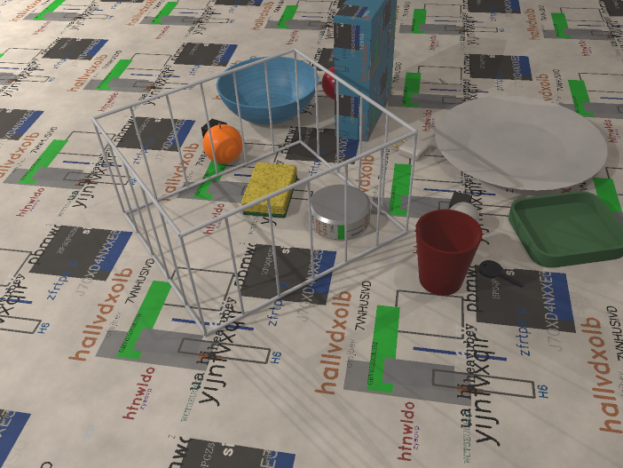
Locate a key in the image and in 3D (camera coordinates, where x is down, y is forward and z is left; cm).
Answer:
[495,272], at (4.8, 76.2, -23.2)

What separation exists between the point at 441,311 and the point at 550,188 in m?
0.269

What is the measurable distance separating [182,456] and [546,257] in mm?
493

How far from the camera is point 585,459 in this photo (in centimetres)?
58.3

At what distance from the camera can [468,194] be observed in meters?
0.849

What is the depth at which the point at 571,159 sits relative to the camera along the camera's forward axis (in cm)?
92.3

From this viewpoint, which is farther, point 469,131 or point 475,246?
point 469,131

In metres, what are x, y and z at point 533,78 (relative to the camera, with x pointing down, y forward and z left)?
(-0.284, 1.116, -0.407)

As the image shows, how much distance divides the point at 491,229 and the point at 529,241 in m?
0.060

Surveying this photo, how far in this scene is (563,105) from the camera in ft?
3.432

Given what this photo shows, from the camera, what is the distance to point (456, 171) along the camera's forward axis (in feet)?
3.024

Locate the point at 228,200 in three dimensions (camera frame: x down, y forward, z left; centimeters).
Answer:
(-5.0, 89.2, 12.3)

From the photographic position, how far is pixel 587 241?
79.8 centimetres

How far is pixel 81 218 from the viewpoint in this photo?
0.874 metres

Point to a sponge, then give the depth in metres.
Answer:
(267,184), 0.877 metres

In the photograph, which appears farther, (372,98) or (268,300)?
(372,98)

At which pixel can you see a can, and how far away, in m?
(334, 211), 0.811 m

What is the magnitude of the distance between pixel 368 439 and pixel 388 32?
64.0 cm

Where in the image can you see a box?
(365, 54)

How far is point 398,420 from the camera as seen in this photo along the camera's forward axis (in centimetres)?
62.0

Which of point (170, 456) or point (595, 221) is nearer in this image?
point (170, 456)
